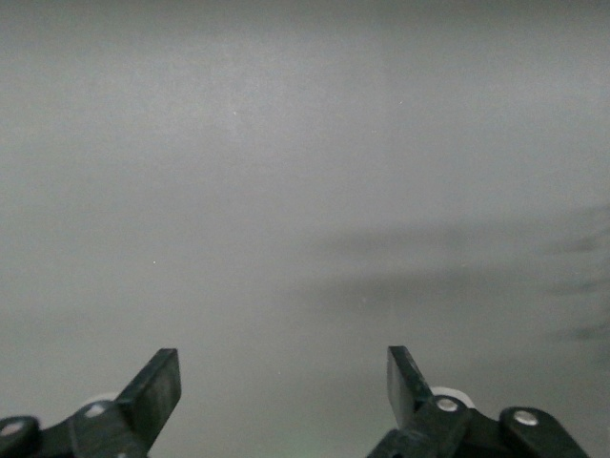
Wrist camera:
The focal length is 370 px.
Operator: Compute the depth of the point at (x=168, y=281) in camera coordinates. Roughly is fine.
Robot: Roughly 557 millimetres.
Operator: Now find how far the point at (x=413, y=57) is from the point at (x=168, y=281). Roughly is fine.
Robot: Roughly 473 millimetres.
Operator: Please tell me the depth of the point at (x=429, y=310) as seen from the camera. Roughly is fine.
Robot: Roughly 567 millimetres.
